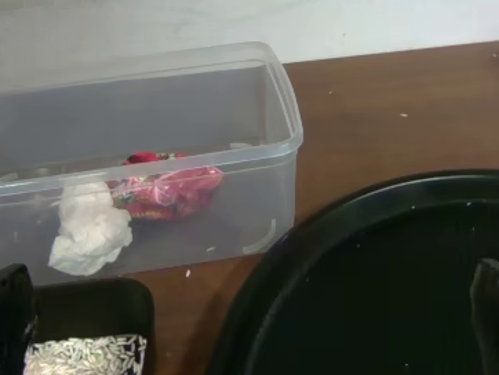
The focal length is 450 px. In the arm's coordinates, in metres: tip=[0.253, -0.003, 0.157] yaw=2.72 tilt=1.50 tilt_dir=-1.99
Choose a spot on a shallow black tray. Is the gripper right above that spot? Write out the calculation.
Shallow black tray: pixel (352, 306)
Going straight down, the gripper lands: below the image
Gap right in the image ≈ 0.046 m
Gap up in the image ≈ 0.118 m
Image right, in the arm's axes = (cos(yaw), sin(yaw)) = (cos(2.72), sin(2.72)) = (-0.912, 0.409)
Image up, in the arm's axes = (-sin(yaw), cos(yaw)) = (-0.409, -0.912)
Move = gap right × image right + gap up × image up = 0.046 × (-0.912, 0.409) + 0.118 × (-0.409, -0.912) = (-0.090, -0.089) m
New position = tip + move = (0.253, -0.003) + (-0.090, -0.089) = (0.163, -0.092) m
Distance to move = √((-0.090)² + (-0.089)²) = 0.127 m
Lined up (within 0.02 m)? 0.127 ≥ 0.02, so no
